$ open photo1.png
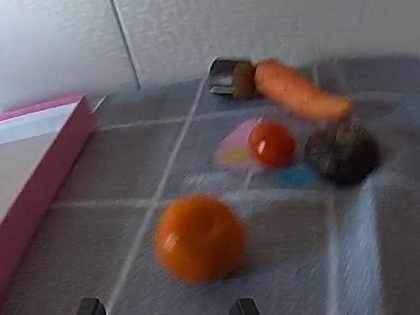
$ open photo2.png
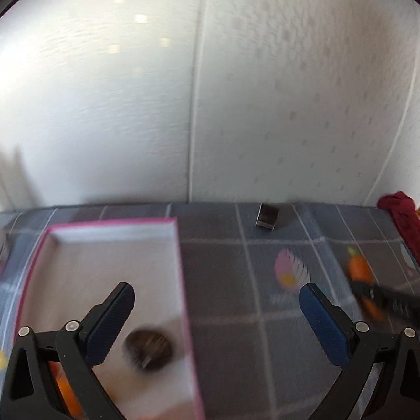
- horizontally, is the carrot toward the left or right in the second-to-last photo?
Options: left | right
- right
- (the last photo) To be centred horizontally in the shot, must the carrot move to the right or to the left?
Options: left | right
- left
